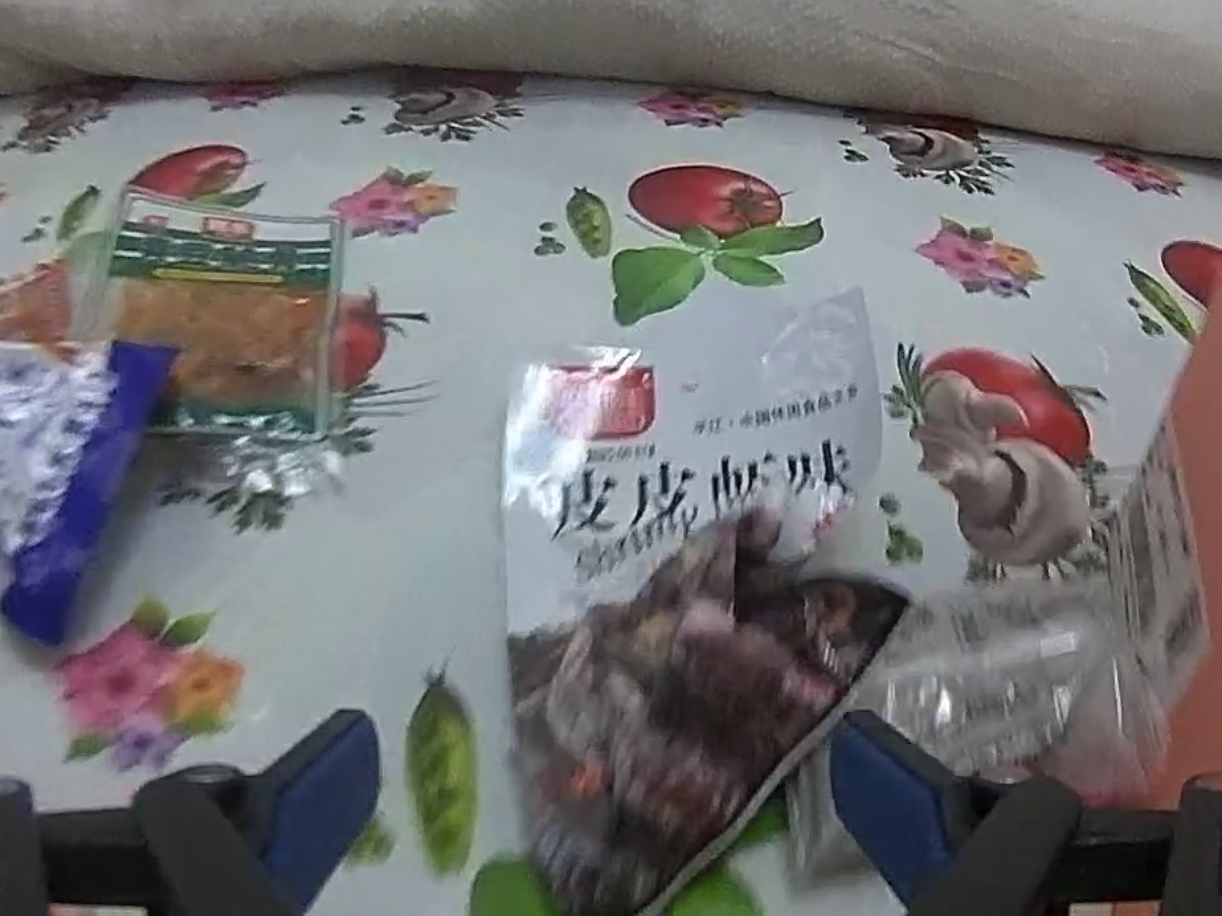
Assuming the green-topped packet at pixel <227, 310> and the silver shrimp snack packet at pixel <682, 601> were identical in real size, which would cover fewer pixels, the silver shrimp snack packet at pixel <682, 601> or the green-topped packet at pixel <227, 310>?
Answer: the green-topped packet
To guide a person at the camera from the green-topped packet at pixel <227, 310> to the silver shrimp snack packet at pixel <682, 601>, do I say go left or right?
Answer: right
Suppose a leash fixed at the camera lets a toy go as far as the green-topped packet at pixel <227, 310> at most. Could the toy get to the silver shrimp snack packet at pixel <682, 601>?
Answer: yes
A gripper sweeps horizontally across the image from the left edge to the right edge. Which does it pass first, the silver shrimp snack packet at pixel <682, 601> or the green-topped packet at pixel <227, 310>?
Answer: the green-topped packet
